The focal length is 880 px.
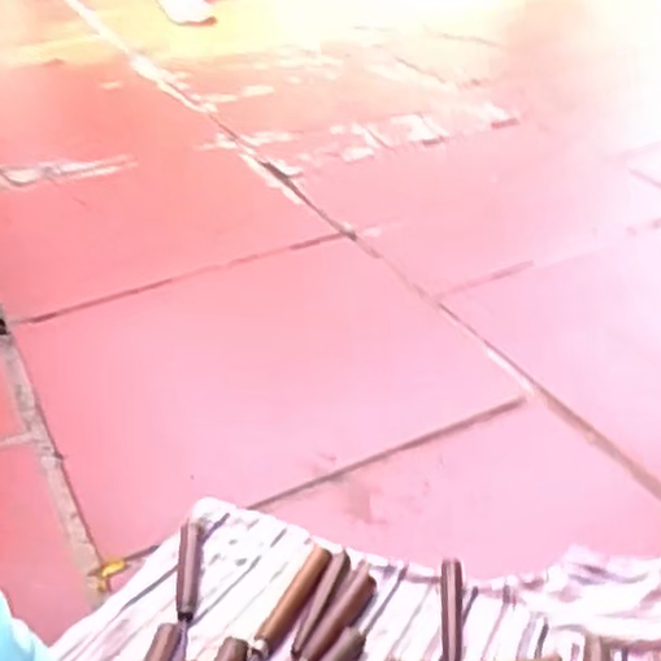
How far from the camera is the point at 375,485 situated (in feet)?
3.02

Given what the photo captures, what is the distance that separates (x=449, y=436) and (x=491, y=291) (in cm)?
42.7

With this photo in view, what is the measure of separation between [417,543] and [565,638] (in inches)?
7.59

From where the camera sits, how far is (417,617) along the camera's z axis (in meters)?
0.75

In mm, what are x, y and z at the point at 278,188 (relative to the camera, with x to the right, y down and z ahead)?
(-98, -276, 1811)

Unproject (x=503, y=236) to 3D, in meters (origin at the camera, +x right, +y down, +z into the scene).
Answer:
(0.287, -0.154, 1.460)

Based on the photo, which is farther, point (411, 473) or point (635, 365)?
point (635, 365)

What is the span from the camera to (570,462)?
0.89m

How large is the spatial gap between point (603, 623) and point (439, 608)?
5.65 inches

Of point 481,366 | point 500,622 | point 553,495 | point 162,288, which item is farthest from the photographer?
point 162,288

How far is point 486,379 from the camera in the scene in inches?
46.24

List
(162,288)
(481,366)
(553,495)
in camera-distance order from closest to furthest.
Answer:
(553,495)
(481,366)
(162,288)

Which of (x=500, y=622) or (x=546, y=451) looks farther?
(x=546, y=451)

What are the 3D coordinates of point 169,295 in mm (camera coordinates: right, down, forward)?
(-246, -51, 1422)

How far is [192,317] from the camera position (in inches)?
54.55

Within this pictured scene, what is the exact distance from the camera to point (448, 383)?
1.19 metres

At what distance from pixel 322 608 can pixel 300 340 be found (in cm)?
60.1

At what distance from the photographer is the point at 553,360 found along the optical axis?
1254 mm

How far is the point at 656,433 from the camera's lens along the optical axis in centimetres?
111.2

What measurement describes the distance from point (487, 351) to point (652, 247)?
1.339 ft

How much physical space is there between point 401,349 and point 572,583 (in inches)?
21.03

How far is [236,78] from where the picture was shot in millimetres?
2587

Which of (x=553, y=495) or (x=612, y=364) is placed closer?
(x=553, y=495)
